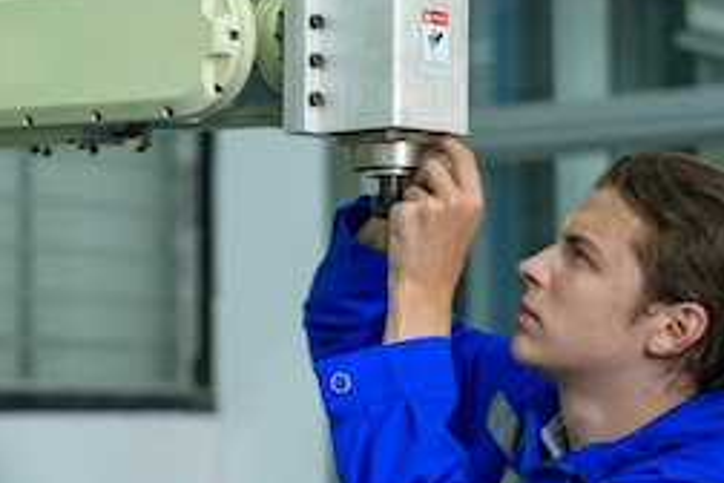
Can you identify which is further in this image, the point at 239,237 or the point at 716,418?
the point at 239,237

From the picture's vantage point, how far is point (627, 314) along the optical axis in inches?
87.8

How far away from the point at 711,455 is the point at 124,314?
2.45m

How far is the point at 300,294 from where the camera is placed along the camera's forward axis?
14.5 feet

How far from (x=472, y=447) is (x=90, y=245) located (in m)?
2.05

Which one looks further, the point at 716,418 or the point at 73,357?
the point at 73,357

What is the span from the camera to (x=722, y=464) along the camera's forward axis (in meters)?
2.17

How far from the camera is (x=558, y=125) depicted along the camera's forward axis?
13.5ft

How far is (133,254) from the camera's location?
4.51 meters

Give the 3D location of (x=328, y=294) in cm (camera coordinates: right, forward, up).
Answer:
(-4, 245, -6)

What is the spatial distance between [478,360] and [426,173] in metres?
0.49

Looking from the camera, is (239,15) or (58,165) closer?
(239,15)

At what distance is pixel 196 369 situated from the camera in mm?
4564

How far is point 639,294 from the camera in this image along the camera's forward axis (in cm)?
223

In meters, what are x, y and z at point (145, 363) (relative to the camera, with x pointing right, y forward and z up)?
(-0.45, 4.51, -0.26)

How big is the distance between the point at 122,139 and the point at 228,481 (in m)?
2.32

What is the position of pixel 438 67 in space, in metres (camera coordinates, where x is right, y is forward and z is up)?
(0.07, 2.09, 0.17)

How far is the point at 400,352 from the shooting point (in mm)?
2098

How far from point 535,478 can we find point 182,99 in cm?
55

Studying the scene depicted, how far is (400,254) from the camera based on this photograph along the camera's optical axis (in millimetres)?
2130

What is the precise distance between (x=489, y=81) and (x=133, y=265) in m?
0.83
